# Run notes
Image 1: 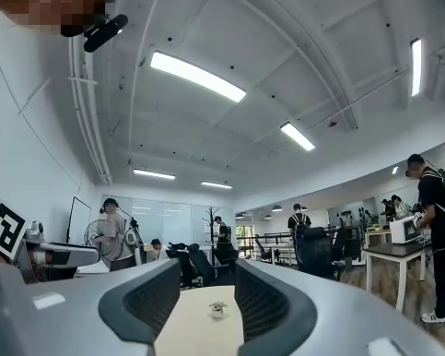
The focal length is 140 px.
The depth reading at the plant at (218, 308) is 0.49 m.
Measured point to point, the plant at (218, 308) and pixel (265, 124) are 3.76 m apart.
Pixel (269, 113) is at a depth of 3.13 m.
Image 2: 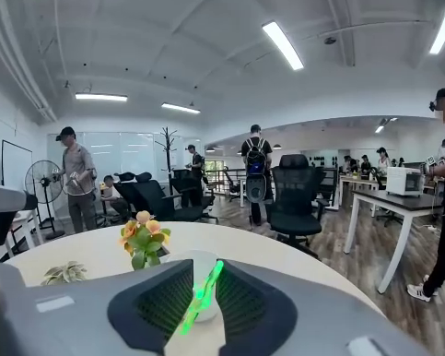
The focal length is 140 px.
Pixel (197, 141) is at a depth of 5.54 m.
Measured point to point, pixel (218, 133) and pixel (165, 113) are 2.06 m apart.
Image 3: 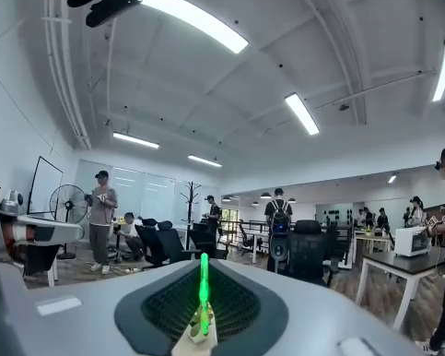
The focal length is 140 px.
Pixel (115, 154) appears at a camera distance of 3.66 m.
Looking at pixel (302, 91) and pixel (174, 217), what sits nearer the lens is pixel (302, 91).
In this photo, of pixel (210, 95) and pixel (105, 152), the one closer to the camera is pixel (210, 95).
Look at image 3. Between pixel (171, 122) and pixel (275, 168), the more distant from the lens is pixel (275, 168).
